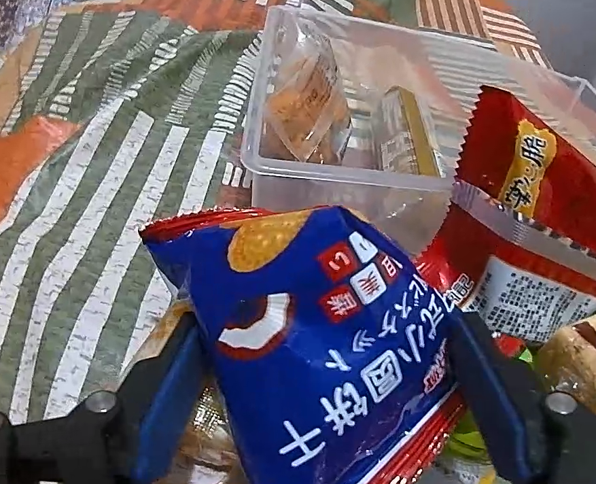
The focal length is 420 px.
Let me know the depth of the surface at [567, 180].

11.6 cm.

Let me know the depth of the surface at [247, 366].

9.5 cm.

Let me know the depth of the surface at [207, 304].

10.3 cm.

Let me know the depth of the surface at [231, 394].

9.6 cm.

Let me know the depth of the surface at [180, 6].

39.8 cm.

